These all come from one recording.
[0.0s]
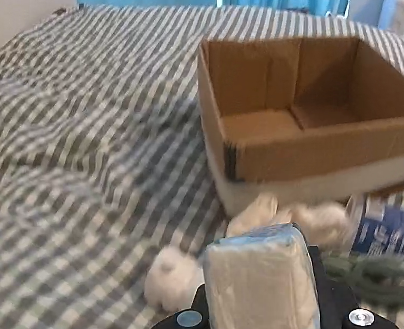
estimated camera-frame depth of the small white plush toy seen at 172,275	22.5 centimeters
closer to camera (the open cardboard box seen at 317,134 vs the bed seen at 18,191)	the open cardboard box
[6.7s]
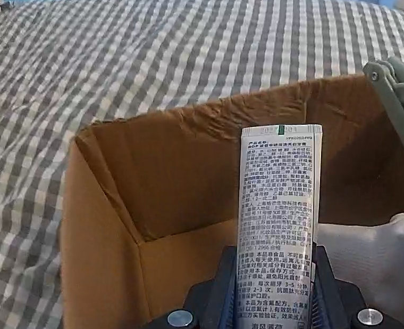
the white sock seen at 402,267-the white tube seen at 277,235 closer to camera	the white tube
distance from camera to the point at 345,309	7.5 centimeters
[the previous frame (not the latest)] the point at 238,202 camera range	27.2 centimeters
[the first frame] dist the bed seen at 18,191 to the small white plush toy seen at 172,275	18.8 centimeters
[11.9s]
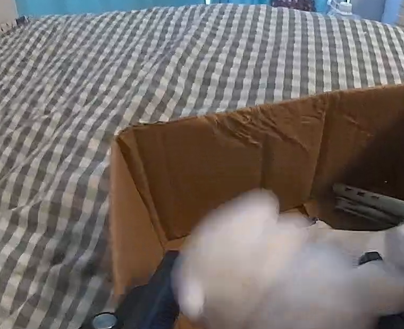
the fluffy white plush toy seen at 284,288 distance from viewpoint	8.3 centimeters
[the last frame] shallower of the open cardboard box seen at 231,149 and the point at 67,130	the open cardboard box seen at 231,149
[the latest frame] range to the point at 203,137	18.1 centimeters
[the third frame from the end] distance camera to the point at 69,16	69.6 centimeters
